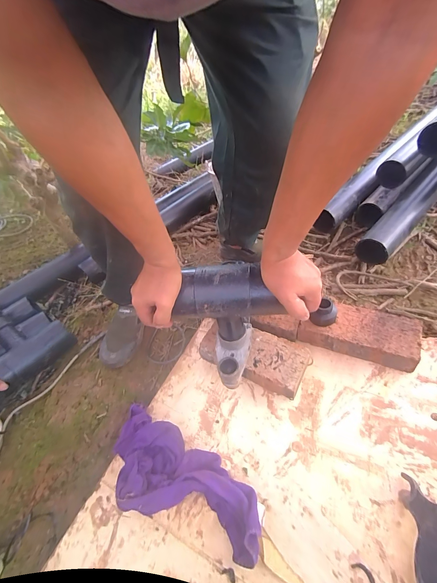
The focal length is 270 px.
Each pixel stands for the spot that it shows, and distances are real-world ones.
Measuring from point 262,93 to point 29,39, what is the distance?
0.317 meters

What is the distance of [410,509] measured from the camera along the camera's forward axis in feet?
1.257

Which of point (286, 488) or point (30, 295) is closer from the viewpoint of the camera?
point (286, 488)

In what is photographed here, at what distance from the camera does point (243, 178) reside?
552mm

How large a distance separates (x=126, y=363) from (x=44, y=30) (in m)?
0.633

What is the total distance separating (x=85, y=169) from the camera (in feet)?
0.917

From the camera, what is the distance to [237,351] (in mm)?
536

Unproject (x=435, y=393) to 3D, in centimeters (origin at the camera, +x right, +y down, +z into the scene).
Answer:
(39.5, 18.6, 48.8)

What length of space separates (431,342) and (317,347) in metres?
0.226

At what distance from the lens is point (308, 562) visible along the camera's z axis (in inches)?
14.81

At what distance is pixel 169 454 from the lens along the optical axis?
465 millimetres

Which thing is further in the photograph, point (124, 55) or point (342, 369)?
point (342, 369)

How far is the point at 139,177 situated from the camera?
1.095ft

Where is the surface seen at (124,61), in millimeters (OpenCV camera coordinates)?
(-122, -299, 349)

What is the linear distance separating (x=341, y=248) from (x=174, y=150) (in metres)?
0.745

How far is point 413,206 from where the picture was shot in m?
0.767

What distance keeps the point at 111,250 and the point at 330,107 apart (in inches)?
14.27

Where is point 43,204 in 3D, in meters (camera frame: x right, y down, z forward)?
(-0.555, -0.276, 0.849)

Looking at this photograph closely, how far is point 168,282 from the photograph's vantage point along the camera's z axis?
0.416m

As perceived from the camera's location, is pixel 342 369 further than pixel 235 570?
Yes

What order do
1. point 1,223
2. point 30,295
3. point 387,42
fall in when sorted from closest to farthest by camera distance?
point 387,42
point 30,295
point 1,223

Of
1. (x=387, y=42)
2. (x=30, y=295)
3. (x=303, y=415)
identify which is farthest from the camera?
(x=30, y=295)
